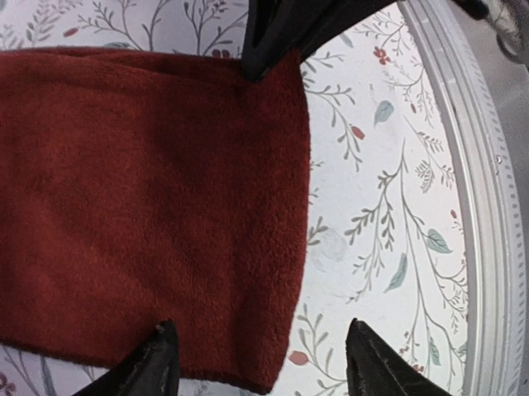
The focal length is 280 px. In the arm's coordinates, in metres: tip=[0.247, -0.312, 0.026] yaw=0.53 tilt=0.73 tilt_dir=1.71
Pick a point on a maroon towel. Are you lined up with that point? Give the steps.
Maroon towel: pixel (154, 168)
Going straight down, the gripper lands at: (255, 329)
Offset right in the picture ≈ -0.041 m
Offset up in the picture ≈ 0.066 m
Picture right, in the arm's axes = (cos(yaw), sin(yaw)) = (cos(0.53), sin(0.53)) = (0.863, 0.506)
Picture up, in the arm's axes = (-sin(yaw), cos(yaw)) = (-0.506, 0.863)
Move = offset right × picture right + offset up × picture up = -0.041 × (0.863, 0.506) + 0.066 × (-0.506, 0.863) = (-0.069, 0.036) m
Goal = tip + move = (0.247, -0.312) + (-0.069, 0.036) = (0.178, -0.276) m
Length of the move = √((-0.069)² + 0.036²) = 0.078 m
Lined up (within 0.02 m)? 0.078 ≥ 0.02, so no
